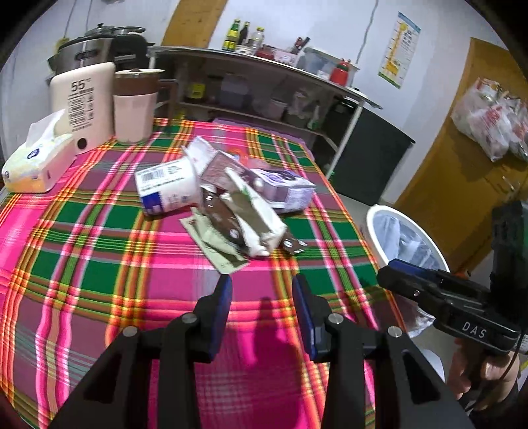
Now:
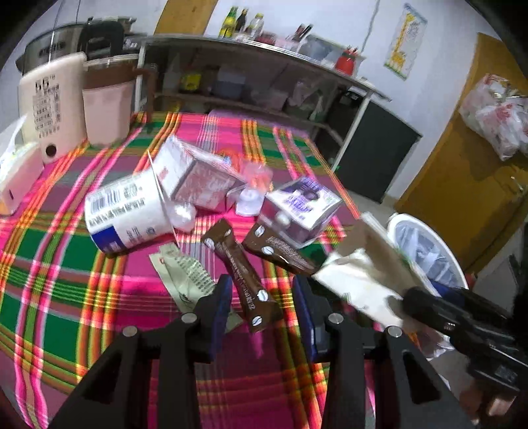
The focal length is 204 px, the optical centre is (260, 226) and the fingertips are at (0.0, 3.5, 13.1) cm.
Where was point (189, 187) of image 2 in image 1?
[212, 171]
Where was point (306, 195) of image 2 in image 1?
[283, 176]
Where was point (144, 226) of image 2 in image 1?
[181, 194]
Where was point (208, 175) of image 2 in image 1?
[226, 163]
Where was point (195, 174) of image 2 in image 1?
[217, 162]
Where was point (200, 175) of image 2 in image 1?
[221, 163]
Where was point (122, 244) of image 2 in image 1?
[162, 207]
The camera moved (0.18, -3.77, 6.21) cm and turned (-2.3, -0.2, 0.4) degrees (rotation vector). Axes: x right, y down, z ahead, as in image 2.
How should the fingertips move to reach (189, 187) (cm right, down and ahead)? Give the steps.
In image 1: (212, 171)
Lens distortion: too large to triangulate
Depth by eye ≈ 13.9 cm
Right of the camera ≈ -5.2 cm
Down from the camera ≈ -2.9 cm
Offset = (right, down, depth) − fingertips = (-5.2, -2.9, 13.9) − (0.0, 3.5, 13.1) = (-5.2, -6.4, 0.8) cm
Is that point where the fingertips would close? no
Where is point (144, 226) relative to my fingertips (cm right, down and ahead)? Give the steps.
In image 1: (181, 194)
Lens distortion: too large to triangulate
Depth by eye ≈ 11.9 cm
Right of the camera ≈ -7.7 cm
Down from the camera ≈ -0.1 cm
Offset = (right, down, depth) − fingertips = (-7.7, -0.1, 11.9) − (0.0, 3.5, 13.1) = (-7.7, -3.6, -1.2) cm
Is that point where the fingertips would close? no
